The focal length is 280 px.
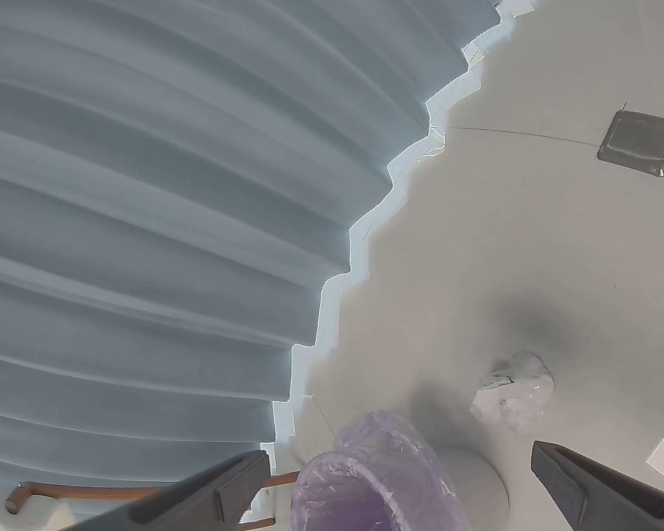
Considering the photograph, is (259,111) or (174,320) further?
(174,320)

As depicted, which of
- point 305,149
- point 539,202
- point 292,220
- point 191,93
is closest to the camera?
point 539,202

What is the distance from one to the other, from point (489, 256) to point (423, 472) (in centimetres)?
36.9

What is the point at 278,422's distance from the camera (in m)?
0.846

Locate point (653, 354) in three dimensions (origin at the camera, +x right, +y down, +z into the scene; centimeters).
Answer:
(37.4, 9.0, 18.4)

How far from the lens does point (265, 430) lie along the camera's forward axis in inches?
32.10

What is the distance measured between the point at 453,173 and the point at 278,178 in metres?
0.388

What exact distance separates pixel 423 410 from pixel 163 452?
2.646 feet

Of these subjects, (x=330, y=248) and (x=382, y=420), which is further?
(x=330, y=248)

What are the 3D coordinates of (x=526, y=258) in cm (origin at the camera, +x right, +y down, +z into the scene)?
(30.2, -2.1, 38.2)

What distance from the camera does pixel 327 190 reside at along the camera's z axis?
68.9 centimetres

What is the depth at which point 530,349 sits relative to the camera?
328 millimetres

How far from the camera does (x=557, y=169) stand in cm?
37.8

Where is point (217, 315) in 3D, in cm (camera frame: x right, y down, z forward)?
(-25.9, 10.4, 63.1)

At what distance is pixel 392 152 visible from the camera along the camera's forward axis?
2.281ft

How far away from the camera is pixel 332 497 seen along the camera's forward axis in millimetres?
292

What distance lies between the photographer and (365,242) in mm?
774

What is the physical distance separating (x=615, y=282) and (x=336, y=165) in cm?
57.0

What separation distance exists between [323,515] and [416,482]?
17.6cm

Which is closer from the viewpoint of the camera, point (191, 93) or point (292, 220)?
point (191, 93)

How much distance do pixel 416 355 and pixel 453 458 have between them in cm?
20.9

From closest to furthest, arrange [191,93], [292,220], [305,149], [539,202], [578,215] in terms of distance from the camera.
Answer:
[578,215] < [539,202] < [191,93] < [305,149] < [292,220]

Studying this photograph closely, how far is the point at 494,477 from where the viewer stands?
11.22 inches
